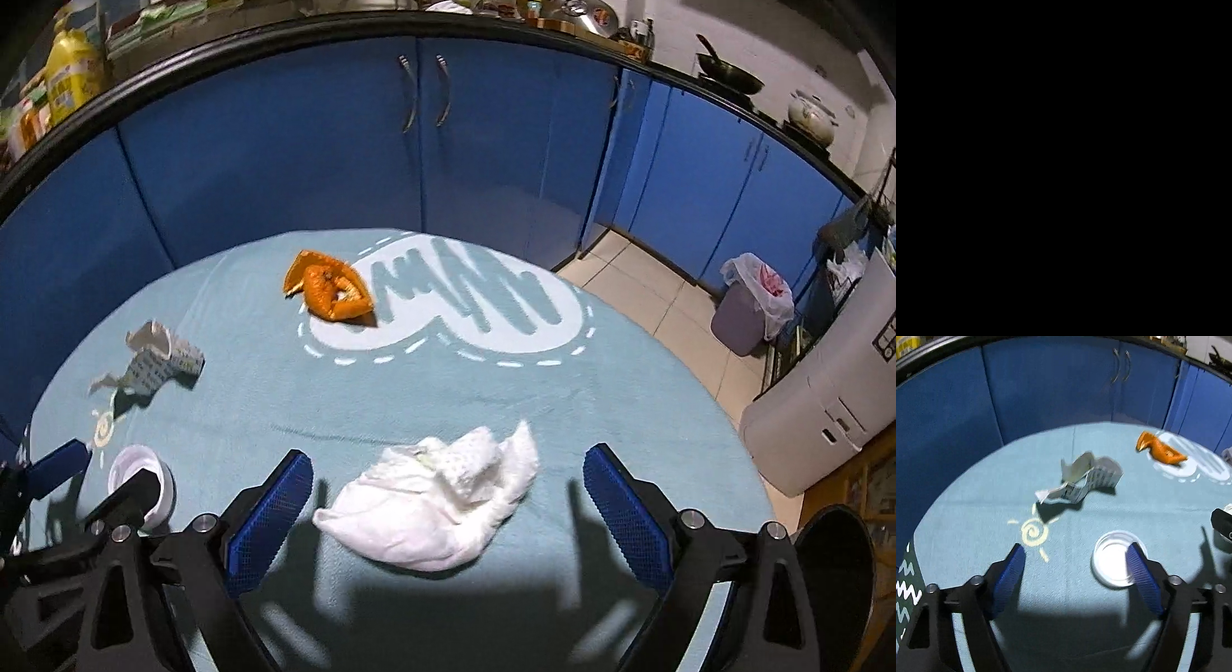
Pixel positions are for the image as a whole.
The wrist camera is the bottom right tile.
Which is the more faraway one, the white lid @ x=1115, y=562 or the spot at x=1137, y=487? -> the spot at x=1137, y=487
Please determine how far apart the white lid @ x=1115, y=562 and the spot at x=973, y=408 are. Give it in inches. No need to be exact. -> around 11 in
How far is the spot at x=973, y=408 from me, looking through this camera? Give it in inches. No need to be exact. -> around 8 in
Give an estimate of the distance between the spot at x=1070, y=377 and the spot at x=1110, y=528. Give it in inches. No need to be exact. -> around 13 in
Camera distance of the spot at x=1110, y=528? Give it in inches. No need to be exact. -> around 5 in
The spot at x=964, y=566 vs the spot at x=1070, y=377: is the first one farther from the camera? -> nope
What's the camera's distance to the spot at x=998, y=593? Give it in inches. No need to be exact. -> around 3 in
